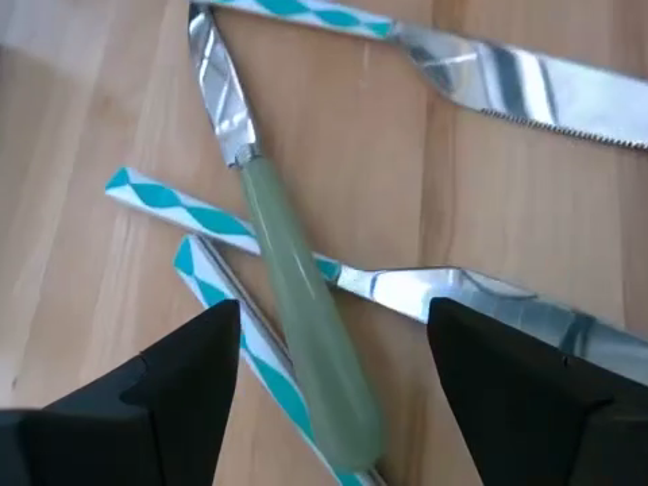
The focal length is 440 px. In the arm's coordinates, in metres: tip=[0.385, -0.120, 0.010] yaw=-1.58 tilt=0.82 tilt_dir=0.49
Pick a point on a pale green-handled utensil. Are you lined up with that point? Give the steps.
Pale green-handled utensil: at (294, 292)
Going straight down, the gripper lands at: (349, 331)
Offset right in the image ≈ -0.015 m
Offset up in the image ≈ 0.012 m
Image right, in the arm's axes = (cos(yaw), sin(yaw)) = (cos(-1.58), sin(-1.58)) = (-0.009, -1.000)
Image up, in the arm's axes = (-sin(yaw), cos(yaw)) = (1.000, -0.009)
Move = offset right × image right + offset up × image up = -0.015 × (-0.009, -1.000) + 0.012 × (1.000, -0.009) = (0.012, 0.015) m
New position = tip + move = (0.385, -0.120) + (0.012, 0.015) = (0.397, -0.105) m
Distance to move = √(0.012² + 0.015²) = 0.019 m
Lined up (within 0.02 m)? 0.019 < 0.02, so yes
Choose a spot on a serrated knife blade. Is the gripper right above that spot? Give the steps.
Serrated knife blade: at (544, 88)
Going straight down, the gripper lands at: (349, 331)
Offset right in the image ≈ 0.058 m
Offset up in the image ≈ 0.063 m
Image right, in the arm's axes = (cos(yaw), sin(yaw)) = (cos(-1.58), sin(-1.58)) = (-0.009, -1.000)
Image up, in the arm's axes = (-sin(yaw), cos(yaw)) = (1.000, -0.009)
Move = offset right × image right + offset up × image up = 0.058 × (-0.009, -1.000) + 0.063 × (1.000, -0.009) = (0.062, -0.059) m
New position = tip + move = (0.385, -0.120) + (0.062, -0.059) = (0.447, -0.179) m
Distance to move = √(0.062² + (-0.059)²) = 0.086 m
Lined up (within 0.02 m)? 0.086 ≥ 0.02, so no
